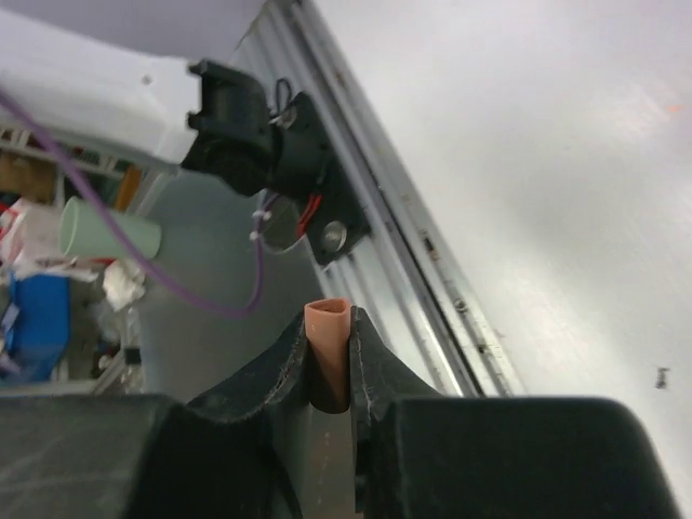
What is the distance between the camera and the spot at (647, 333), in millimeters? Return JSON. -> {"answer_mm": 227}
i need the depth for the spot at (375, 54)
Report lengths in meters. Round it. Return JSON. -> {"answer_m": 0.40}
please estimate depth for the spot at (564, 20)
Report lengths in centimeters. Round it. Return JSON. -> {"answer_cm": 28}
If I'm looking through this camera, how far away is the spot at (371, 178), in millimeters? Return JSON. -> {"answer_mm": 384}
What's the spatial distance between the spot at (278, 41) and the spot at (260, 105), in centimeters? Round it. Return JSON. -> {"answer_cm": 22}
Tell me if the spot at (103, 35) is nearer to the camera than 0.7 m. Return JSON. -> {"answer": true}
